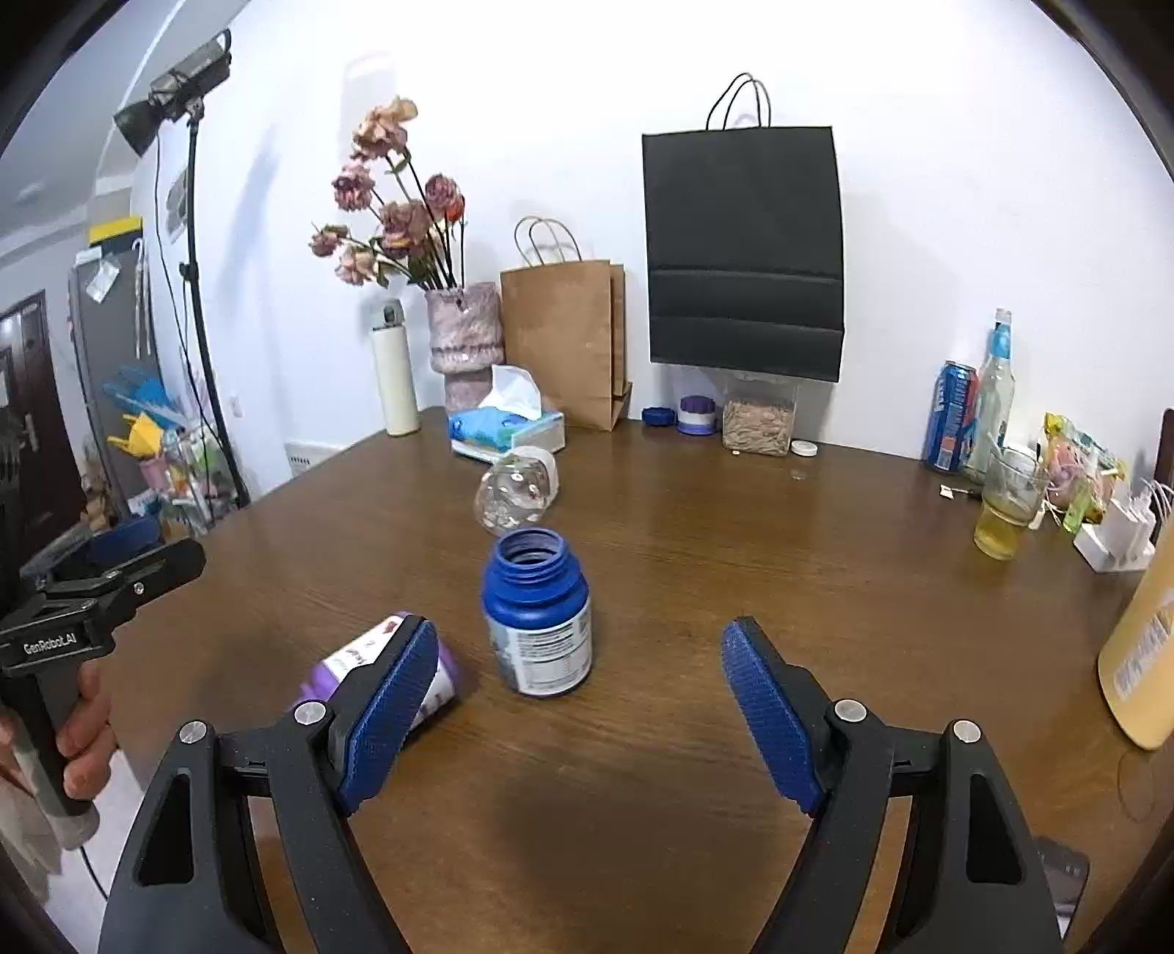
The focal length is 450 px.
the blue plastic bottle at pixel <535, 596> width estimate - 6cm
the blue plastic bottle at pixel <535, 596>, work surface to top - 10cm
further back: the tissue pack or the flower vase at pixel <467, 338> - The flower vase
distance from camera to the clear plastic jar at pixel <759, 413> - 57cm
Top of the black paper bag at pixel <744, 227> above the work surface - 42cm
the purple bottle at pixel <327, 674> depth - 21cm
